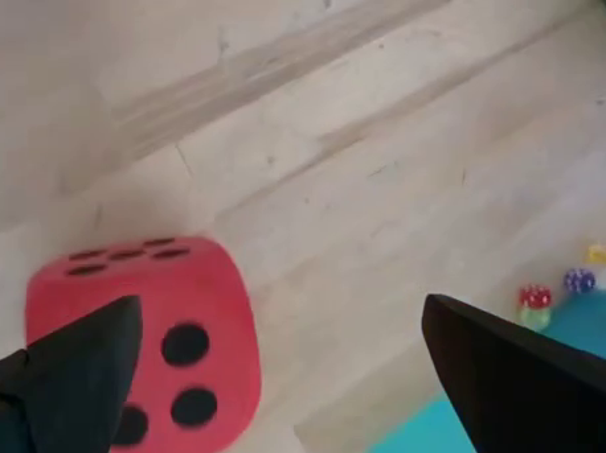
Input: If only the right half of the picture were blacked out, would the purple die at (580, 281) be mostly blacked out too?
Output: yes
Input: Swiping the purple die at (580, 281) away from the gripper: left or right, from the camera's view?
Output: right
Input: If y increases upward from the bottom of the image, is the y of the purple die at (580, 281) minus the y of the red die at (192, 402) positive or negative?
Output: positive
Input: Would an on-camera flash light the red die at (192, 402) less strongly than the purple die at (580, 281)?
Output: no
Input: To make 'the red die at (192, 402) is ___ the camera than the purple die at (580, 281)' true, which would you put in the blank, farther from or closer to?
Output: closer to
